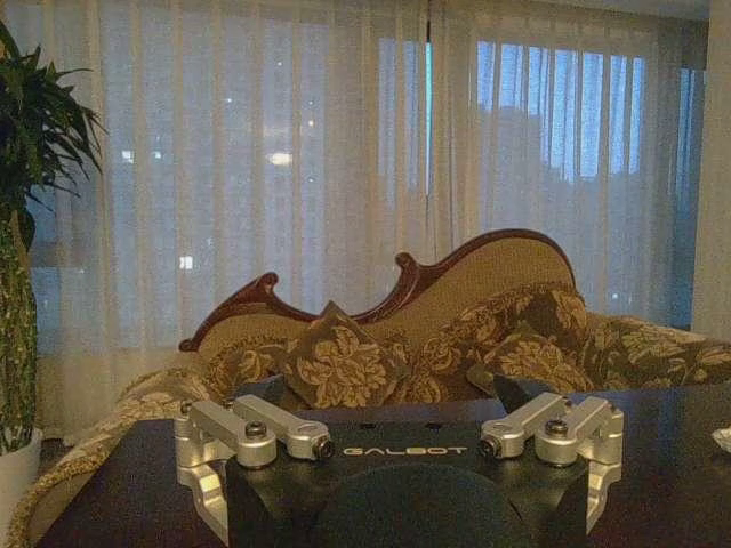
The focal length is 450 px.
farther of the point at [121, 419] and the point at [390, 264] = point at [390, 264]
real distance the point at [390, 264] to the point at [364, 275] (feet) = 0.5
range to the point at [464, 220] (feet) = 8.6
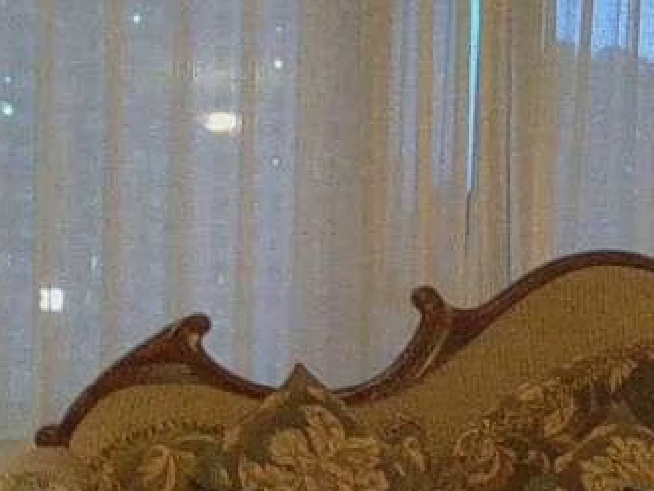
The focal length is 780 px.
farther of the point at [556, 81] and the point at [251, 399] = point at [556, 81]
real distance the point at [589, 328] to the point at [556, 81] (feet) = 3.6
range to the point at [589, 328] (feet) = 6.3
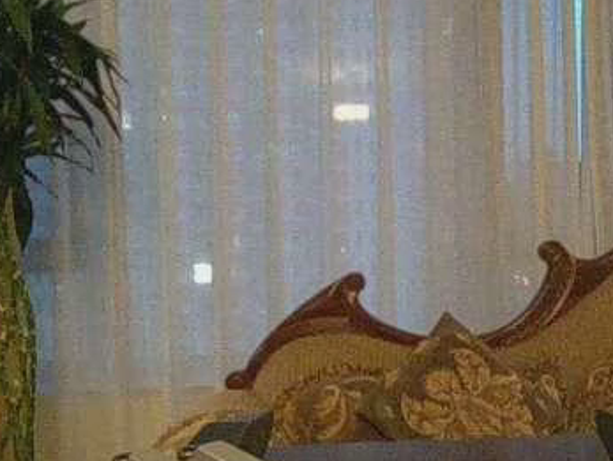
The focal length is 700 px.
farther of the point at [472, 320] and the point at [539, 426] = point at [472, 320]
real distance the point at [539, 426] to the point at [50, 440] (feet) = 5.9
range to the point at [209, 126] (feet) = 8.4
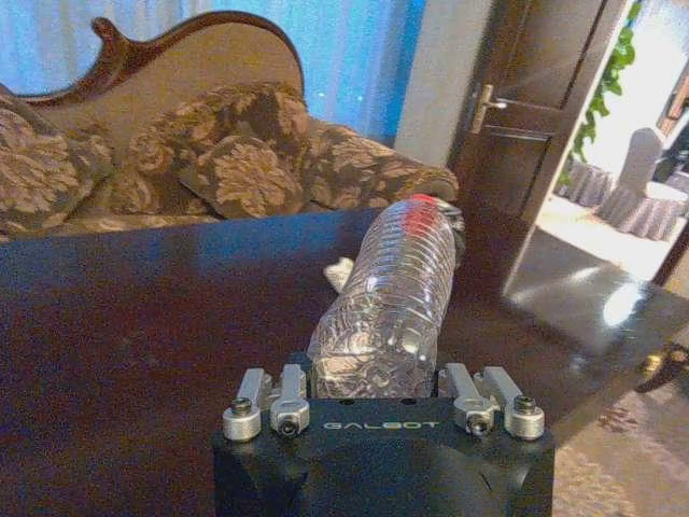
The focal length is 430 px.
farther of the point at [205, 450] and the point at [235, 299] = point at [235, 299]
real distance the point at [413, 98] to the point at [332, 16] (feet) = 2.3
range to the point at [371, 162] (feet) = 5.0
